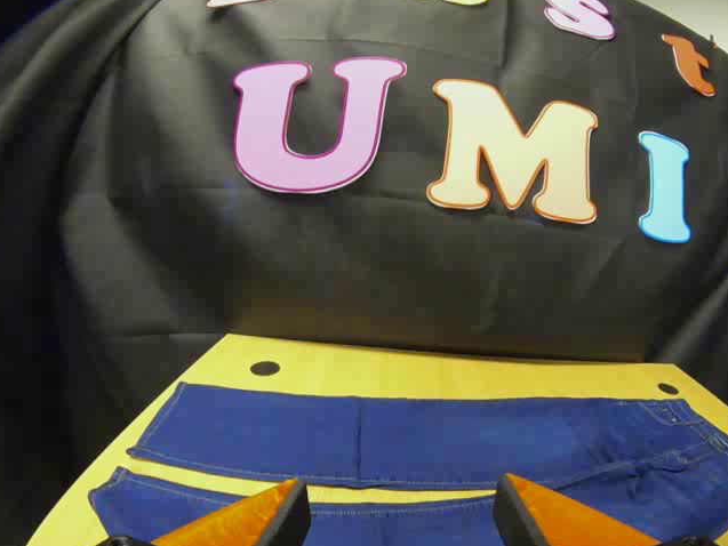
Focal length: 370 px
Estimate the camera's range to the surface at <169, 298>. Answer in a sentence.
The range from the camera to the surface at <169, 298> is 26.6in.
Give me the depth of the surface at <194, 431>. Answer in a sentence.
The image puts the surface at <194, 431> at a depth of 15.3in.
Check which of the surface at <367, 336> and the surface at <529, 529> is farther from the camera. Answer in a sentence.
Of the surface at <367, 336> and the surface at <529, 529>, the more remote from the camera is the surface at <367, 336>.
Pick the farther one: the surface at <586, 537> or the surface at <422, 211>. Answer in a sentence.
Of the surface at <586, 537> and the surface at <422, 211>, the one with the larger depth is the surface at <422, 211>.
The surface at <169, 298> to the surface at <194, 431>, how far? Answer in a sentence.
Measured in 3D, the distance from the surface at <169, 298> to the surface at <194, 431> is 14.9in.
